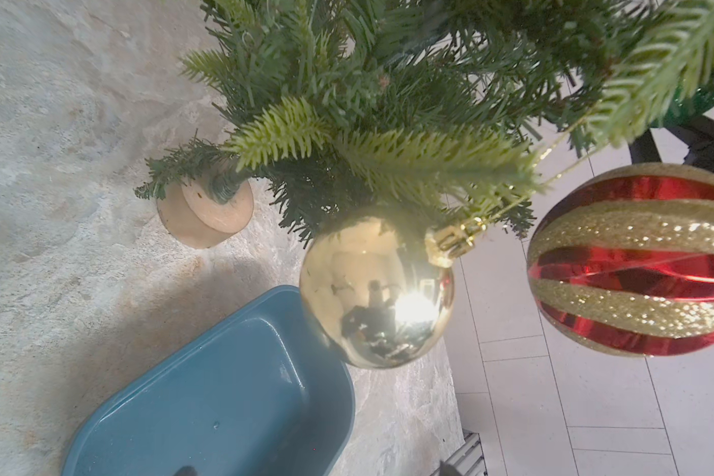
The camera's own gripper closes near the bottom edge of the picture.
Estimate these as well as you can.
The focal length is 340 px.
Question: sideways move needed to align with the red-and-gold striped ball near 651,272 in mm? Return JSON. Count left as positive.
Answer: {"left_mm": -128}

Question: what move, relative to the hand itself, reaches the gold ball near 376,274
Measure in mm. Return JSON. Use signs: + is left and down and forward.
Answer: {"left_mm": -18, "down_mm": -40, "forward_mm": 37}

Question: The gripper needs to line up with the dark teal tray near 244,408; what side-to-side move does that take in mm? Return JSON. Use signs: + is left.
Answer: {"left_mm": 75}

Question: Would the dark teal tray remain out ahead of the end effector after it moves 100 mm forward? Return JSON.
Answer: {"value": true}

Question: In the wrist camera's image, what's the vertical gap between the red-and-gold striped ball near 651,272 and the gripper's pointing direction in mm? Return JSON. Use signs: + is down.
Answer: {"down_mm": -32}

